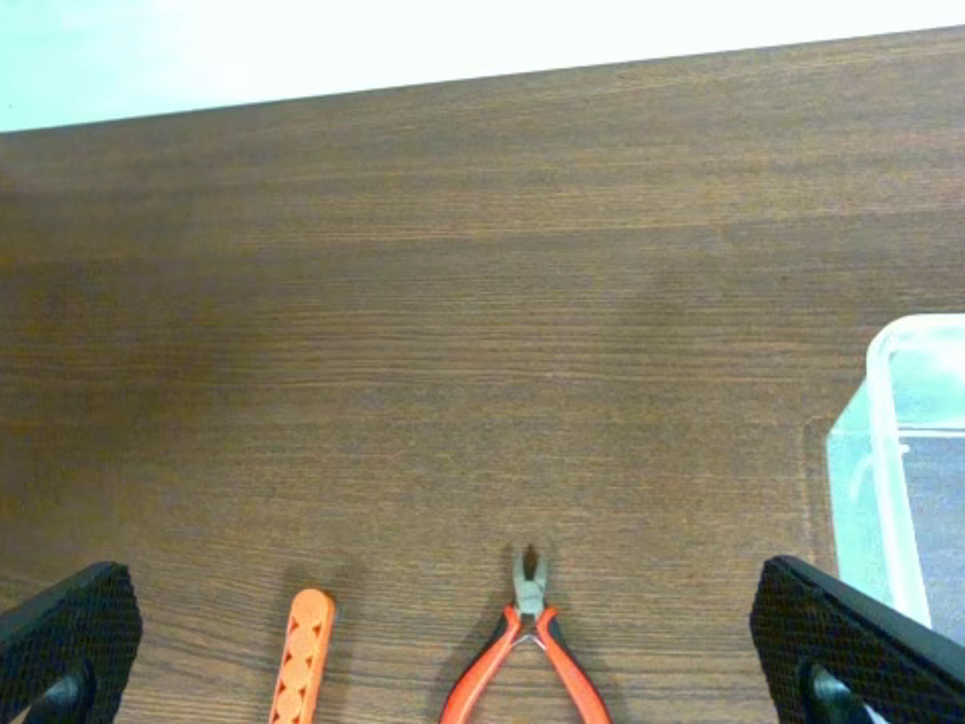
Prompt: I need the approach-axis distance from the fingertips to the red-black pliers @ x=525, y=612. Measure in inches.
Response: 6.3 inches

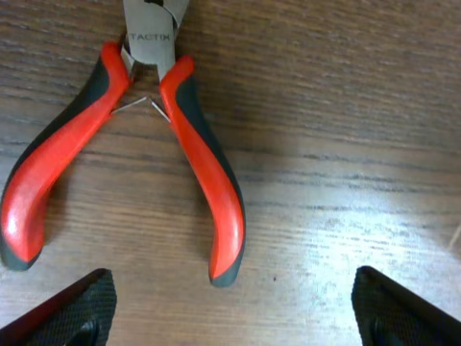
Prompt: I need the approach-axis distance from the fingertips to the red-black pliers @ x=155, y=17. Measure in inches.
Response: 0.9 inches

